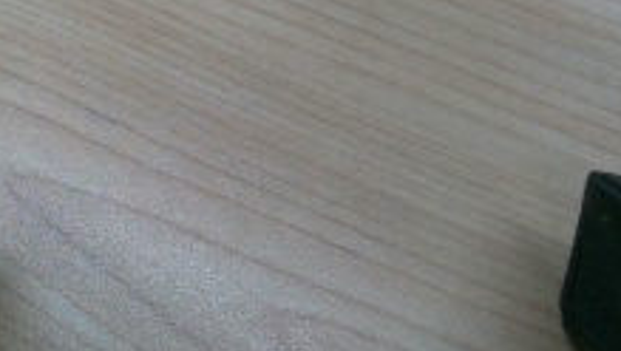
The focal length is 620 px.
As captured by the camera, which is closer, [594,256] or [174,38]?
[594,256]

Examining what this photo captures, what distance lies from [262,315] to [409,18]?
6.4 cm

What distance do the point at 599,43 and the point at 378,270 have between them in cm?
6.4

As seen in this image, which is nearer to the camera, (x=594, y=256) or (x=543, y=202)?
(x=594, y=256)

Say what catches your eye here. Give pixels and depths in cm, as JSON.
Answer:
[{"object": "light wooden table", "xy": [248, 69], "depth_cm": 11.2}]

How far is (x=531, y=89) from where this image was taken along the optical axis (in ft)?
0.388

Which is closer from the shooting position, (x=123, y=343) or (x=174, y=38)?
(x=123, y=343)

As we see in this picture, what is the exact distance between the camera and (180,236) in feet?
0.318

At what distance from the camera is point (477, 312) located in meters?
0.099

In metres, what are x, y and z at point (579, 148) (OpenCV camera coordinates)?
(0.045, -0.005, 0.114)

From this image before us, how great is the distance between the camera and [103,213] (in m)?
0.096

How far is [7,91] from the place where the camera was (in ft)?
0.338

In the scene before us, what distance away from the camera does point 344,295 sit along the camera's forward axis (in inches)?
3.81

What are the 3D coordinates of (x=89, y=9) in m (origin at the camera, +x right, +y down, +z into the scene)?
(-0.043, -0.032, 0.113)

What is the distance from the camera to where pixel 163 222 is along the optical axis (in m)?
0.097

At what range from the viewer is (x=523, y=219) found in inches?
4.20

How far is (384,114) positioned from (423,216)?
0.77 inches
